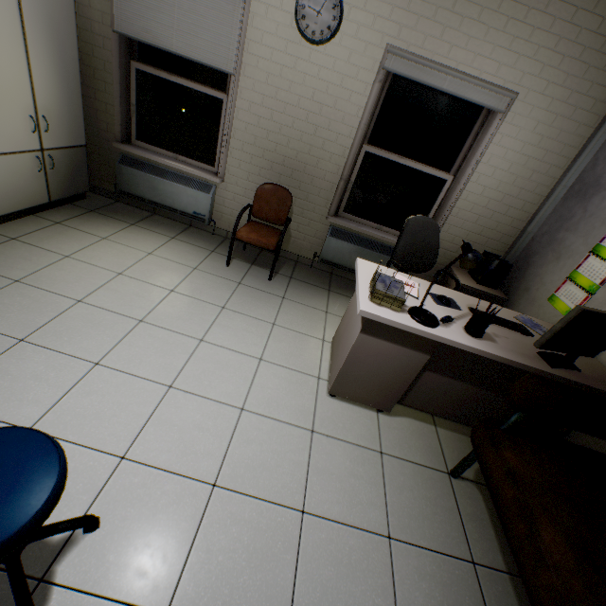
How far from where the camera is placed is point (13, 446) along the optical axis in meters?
1.01

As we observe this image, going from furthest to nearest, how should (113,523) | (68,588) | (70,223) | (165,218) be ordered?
1. (165,218)
2. (70,223)
3. (113,523)
4. (68,588)

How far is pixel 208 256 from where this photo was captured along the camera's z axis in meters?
3.57

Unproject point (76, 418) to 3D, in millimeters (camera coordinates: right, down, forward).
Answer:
(-1264, 641, 1689)

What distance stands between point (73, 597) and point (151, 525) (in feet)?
1.05

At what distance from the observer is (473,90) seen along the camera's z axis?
2.94 m

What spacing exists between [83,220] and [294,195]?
2.41 metres

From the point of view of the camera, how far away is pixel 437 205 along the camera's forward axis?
12.0 feet

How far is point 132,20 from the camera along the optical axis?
3008mm

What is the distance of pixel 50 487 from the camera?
0.96m

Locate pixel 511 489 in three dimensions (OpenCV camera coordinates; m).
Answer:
(1.05, 0.94, 1.52)

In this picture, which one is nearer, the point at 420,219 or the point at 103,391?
the point at 103,391

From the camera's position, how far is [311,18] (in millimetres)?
2820

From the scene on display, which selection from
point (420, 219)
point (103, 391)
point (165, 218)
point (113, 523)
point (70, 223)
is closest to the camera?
point (113, 523)

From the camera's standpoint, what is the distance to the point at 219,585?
1.31 metres

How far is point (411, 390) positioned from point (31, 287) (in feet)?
9.93

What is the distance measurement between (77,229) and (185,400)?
2.48 metres

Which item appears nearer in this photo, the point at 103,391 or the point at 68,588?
the point at 68,588

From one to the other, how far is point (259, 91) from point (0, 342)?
10.4ft

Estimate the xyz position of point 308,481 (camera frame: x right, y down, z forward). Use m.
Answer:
(0.03, 1.05, 1.78)

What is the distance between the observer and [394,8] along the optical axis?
2.75 meters

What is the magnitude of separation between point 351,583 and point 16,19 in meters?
4.54
